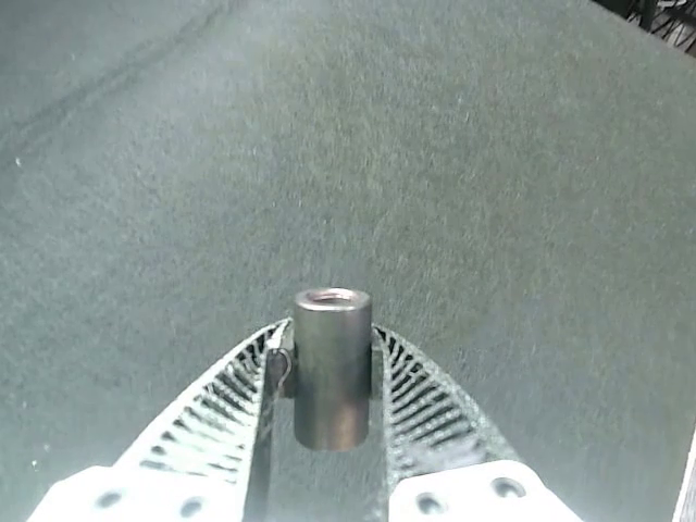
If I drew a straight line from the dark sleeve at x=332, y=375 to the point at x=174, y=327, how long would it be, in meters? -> Roughly 0.098 m.
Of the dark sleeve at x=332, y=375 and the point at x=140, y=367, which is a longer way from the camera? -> The point at x=140, y=367.
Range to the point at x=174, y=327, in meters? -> Roughly 0.192 m.
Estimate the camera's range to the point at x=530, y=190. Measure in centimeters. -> Roughly 25.5 cm.
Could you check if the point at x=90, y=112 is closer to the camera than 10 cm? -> No.
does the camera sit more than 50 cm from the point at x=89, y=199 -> No.
